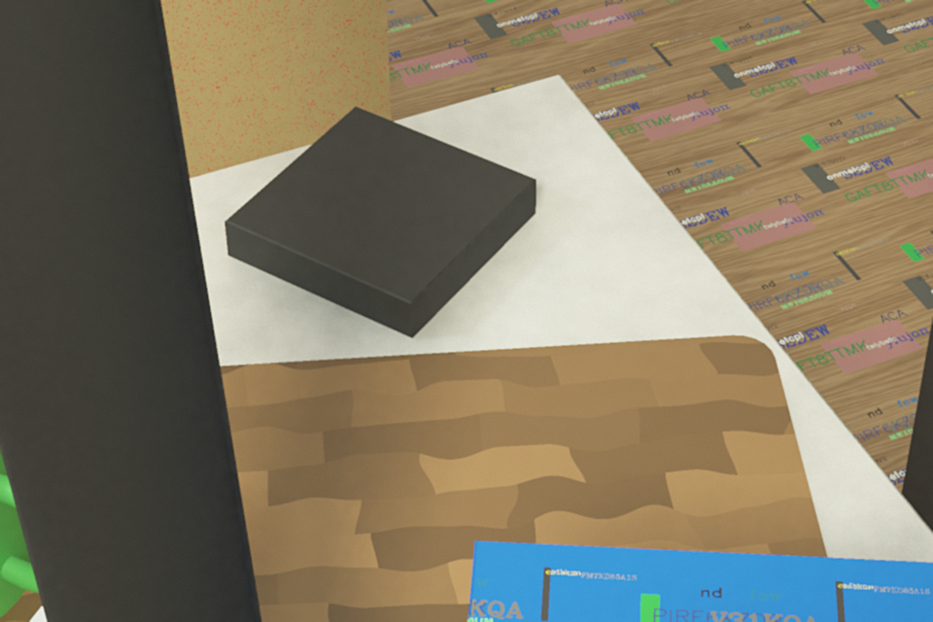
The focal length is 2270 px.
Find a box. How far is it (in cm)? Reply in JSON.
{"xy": [382, 220], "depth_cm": 100.9}
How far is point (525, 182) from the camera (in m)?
1.028
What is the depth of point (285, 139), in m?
1.415
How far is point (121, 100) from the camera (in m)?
0.498
